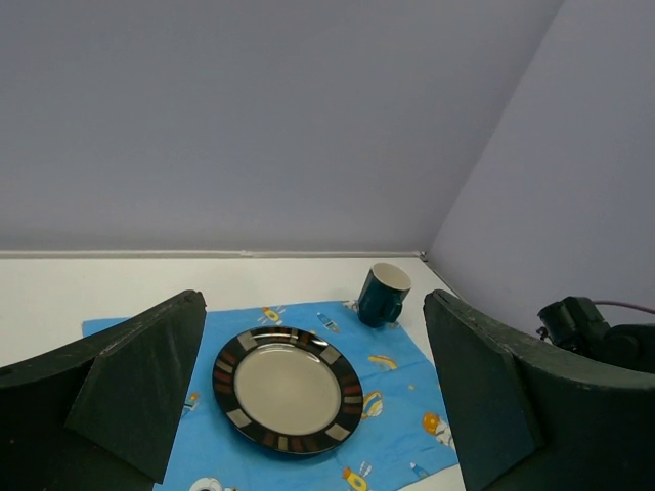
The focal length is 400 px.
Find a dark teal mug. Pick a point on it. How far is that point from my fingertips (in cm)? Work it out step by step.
Where the fingertips would meet: at (314, 295), depth ≈ 14.9 cm
Dark teal mug: at (387, 285), depth ≈ 71.9 cm
Ahead = object depth − fingertip depth = 71.9 − 14.9 = 57.0 cm
Right of the fingertips ≈ 10.8 cm
Down from the fingertips ≈ 4.6 cm
Distance = √(ahead² + right² + down²) = √(57.0² + 10.8² + 4.6²) = 58.2 cm
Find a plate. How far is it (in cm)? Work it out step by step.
Pixel: (288, 389)
Edges: (218, 355), (357, 424)
Apparent size = √((357 − 218)² + (424 − 355)²) = 155 px
Actual size ≈ 21.8 cm
Depth = focal length × actual size / apparent size = 400 × 21.8 / 155 = 56.3 cm
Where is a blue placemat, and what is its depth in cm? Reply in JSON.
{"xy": [401, 444], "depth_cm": 57.2}
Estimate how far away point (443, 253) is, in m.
1.11
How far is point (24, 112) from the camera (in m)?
0.54
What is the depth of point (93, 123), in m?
0.59
